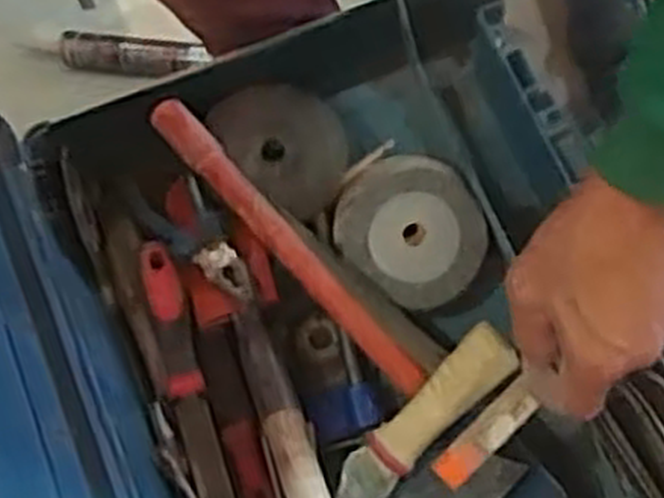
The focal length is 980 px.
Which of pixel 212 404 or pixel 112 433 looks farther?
pixel 212 404

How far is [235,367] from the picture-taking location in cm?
68.2

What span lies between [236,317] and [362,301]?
0.08 m

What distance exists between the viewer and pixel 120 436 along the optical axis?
60.5 cm

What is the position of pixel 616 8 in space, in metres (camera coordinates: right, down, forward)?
(0.204, -0.173, 0.695)

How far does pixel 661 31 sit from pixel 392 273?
11.87 inches

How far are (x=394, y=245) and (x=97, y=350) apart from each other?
0.660 feet

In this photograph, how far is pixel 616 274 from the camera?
0.46m

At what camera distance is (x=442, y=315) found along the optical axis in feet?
2.15

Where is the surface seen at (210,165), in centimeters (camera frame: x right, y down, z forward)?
(-7.6, -5.3, 67.2)

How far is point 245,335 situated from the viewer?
66.1 centimetres

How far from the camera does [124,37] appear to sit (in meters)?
1.43

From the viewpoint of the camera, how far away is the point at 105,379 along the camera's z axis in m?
0.62

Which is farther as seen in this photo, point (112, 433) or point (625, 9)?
point (625, 9)

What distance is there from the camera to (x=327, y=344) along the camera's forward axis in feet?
2.24

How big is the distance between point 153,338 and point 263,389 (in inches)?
3.88

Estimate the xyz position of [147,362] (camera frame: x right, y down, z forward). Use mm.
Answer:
(-121, 77, 687)

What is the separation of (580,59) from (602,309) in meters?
0.30

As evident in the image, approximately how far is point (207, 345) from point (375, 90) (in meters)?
0.23

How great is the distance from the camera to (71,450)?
0.58 metres
